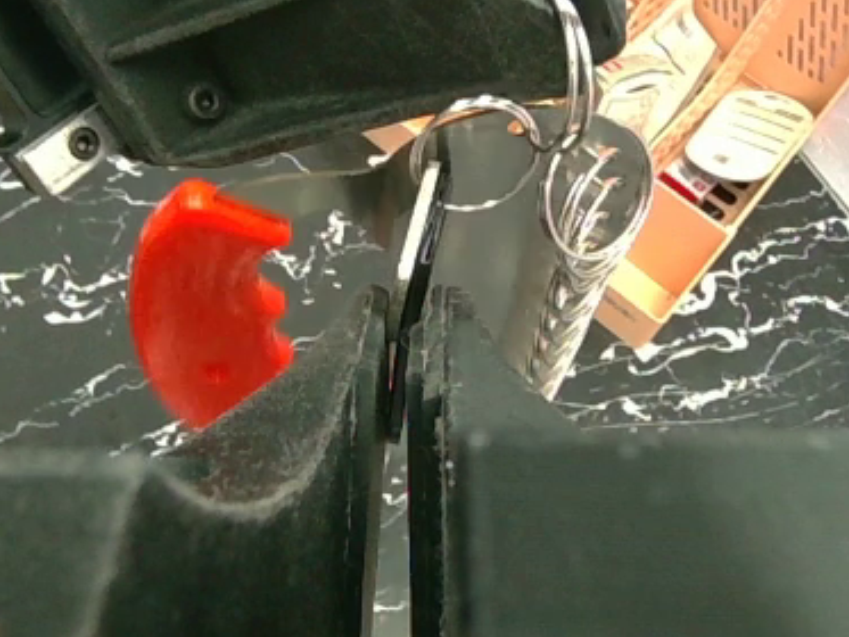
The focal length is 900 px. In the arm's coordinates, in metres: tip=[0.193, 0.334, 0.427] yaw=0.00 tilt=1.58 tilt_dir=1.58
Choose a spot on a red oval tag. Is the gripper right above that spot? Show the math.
Red oval tag: pixel (208, 299)
Going straight down, the gripper lands: below the image
Error right in the image ≈ -0.033 m
Error up in the image ≈ 0.005 m
Image right, in the arm's axes = (cos(yaw), sin(yaw)) = (cos(0.00), sin(0.00)) = (1.000, 0.000)
Image up, in the arm's axes = (-sin(yaw), cos(yaw)) = (0.000, 1.000)
Move = error right × image right + error up × image up = -0.033 × (1.000, 0.000) + 0.005 × (0.000, 1.000) = (-0.033, 0.005) m
Target = tip + move = (0.193, 0.334) + (-0.033, 0.005) = (0.160, 0.339) m
Distance to move = √((-0.033)² + 0.005²) = 0.033 m
Lined up (within 0.02 m)? 0.033 ≥ 0.02, so no
